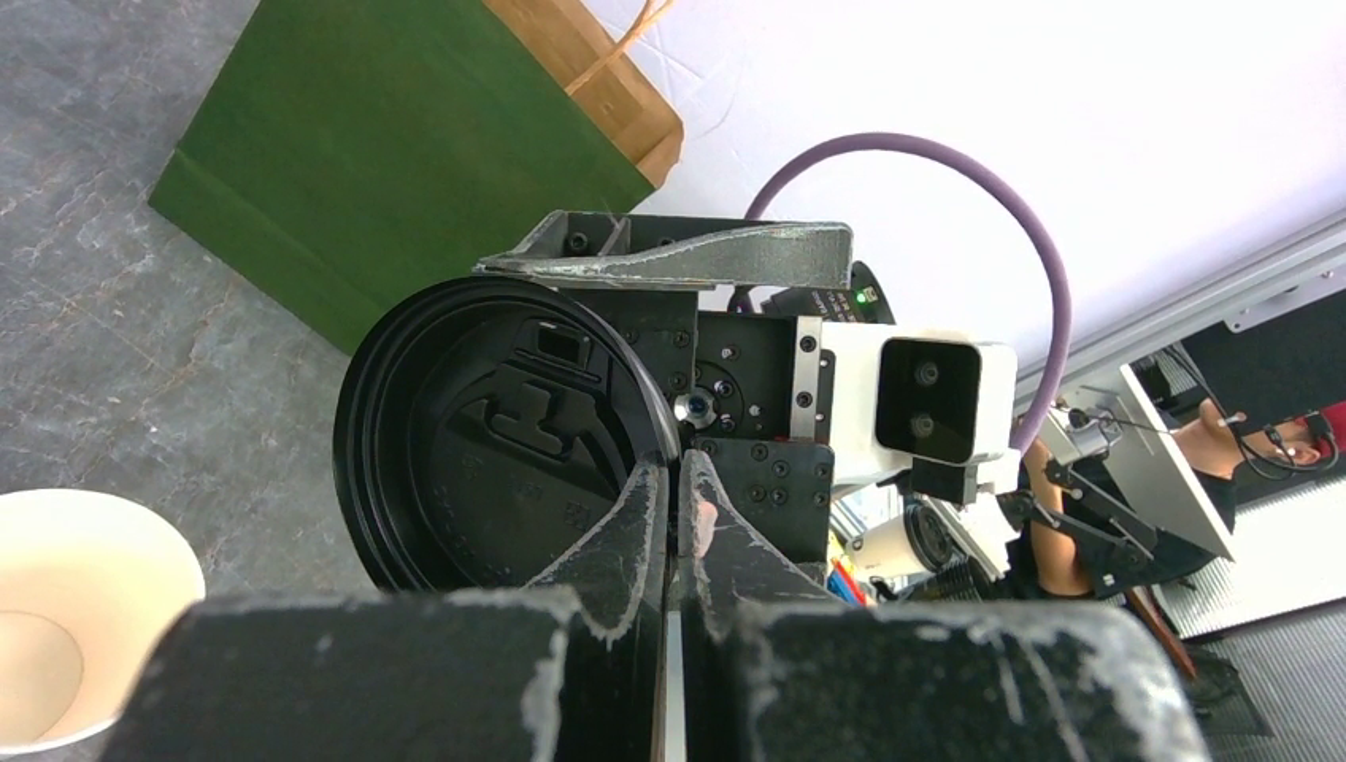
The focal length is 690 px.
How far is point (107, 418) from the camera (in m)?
0.367
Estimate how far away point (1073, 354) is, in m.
0.714
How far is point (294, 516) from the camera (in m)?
0.417
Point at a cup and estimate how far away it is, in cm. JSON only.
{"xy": [100, 570], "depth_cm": 27.0}
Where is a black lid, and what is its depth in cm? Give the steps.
Pixel: (502, 411)
Edge pixels: (352, 538), (604, 322)
Apparent size = sqrt((604 - 352)^2 + (538 - 322)^2) = 332 px
Actual size ≈ 8.5 cm
Depth = focal length * actual size / apparent size = 690 * 8.5 / 332 = 17.7 cm
